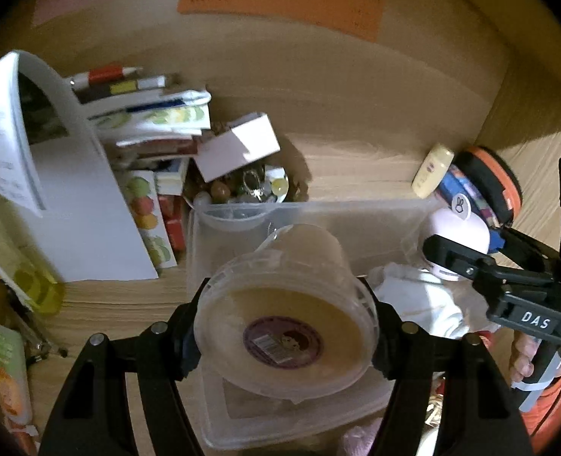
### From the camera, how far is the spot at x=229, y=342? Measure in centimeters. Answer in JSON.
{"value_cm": 8.1}

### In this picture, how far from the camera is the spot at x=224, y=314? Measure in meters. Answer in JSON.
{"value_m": 0.076}

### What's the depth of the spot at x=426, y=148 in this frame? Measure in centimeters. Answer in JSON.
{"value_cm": 32.7}

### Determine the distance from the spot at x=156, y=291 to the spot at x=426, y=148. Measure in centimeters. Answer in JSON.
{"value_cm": 43.6}

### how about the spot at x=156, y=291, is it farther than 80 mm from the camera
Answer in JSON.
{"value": true}

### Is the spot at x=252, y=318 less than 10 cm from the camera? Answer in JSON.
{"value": true}

